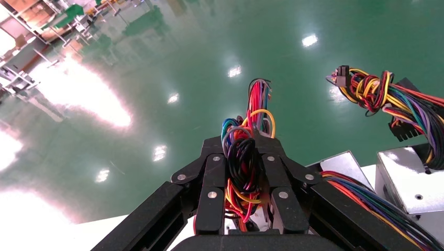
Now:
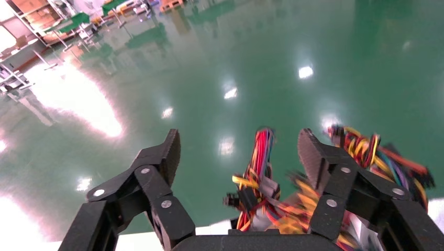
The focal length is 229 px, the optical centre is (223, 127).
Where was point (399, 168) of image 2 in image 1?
[418, 104]
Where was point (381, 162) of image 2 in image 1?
[395, 100]
